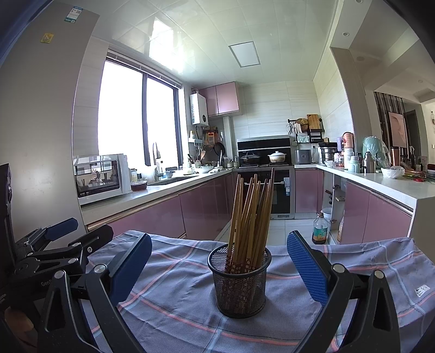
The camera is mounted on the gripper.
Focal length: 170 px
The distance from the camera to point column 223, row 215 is 2.1m.
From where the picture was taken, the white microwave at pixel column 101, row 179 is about 0.8m away.
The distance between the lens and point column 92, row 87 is 0.9m.
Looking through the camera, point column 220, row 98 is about 2.6m away.
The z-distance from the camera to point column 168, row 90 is 2.2m.
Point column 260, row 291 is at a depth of 0.2m.
